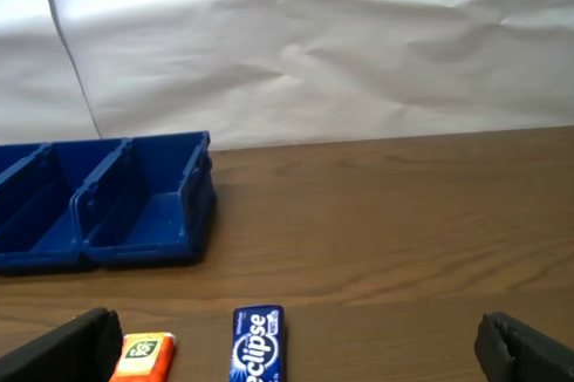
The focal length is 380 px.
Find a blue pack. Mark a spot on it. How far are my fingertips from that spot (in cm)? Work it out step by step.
Where the fingertips would meet: pixel (303, 312), depth ≈ 9.9 cm
Blue pack: pixel (259, 347), depth ≈ 26.5 cm
Forward = object depth − fingertip depth = 26.5 − 9.9 = 16.6 cm
Right of the fingertips ≈ -3.0 cm
Down from the fingertips ≈ 7.5 cm
Straight-line distance = √(forward² + right² + down²) = √(16.6² + (-3.0)² + 7.5²) = 18.5 cm
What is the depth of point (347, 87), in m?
0.57
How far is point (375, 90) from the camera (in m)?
0.58
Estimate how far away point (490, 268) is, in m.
0.35
